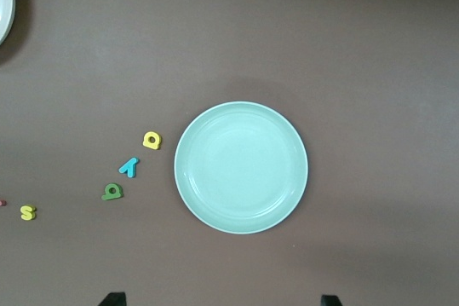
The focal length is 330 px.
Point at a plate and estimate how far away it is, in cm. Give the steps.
Position in the image: (241, 165)
Endpoints: (174, 167), (307, 167)
Size in the image = 307 - 174 = 133 px
Real size ~ 19.7 cm
Distance from the camera = focal length * real size / size in the image = 330 * 19.7 / 133 = 48.9 cm
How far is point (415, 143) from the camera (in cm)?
49.3
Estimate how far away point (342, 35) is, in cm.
47.1
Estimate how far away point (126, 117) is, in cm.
51.0
